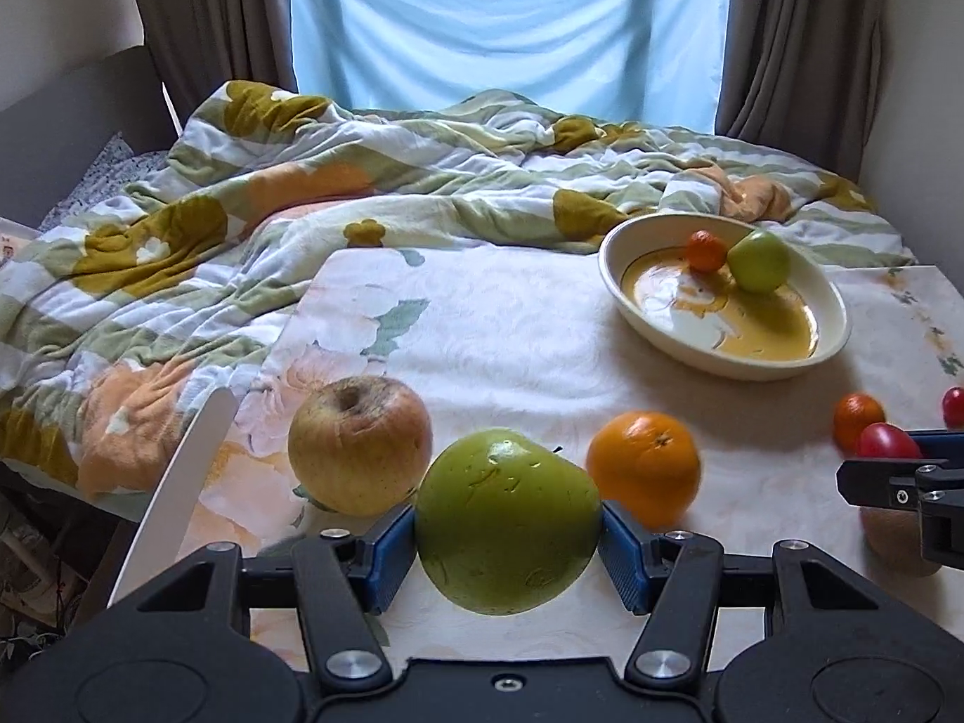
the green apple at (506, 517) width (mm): 47
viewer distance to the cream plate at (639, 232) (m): 0.404
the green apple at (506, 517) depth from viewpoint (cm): 12.1
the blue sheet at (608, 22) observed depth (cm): 119.5
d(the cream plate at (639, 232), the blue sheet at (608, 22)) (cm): 122.5
